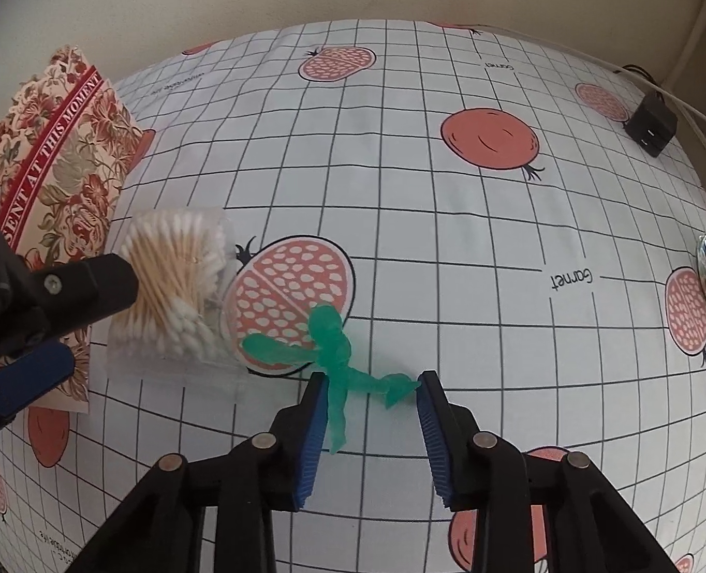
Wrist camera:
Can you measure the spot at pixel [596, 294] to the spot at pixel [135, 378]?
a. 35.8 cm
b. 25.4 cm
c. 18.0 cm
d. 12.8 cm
b
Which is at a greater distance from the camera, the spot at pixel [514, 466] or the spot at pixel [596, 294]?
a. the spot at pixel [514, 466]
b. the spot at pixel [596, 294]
b
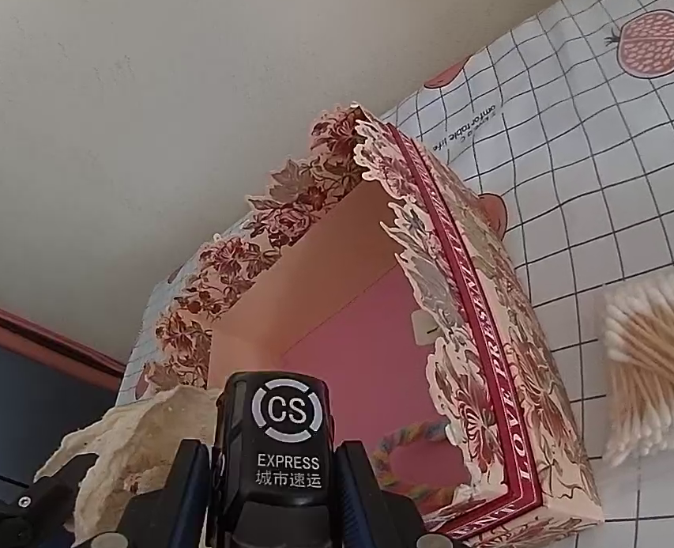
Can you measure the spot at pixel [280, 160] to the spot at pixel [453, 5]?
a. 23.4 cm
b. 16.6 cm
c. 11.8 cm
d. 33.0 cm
d
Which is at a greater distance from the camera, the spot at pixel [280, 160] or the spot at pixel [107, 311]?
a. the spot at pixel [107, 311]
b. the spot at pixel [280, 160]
a
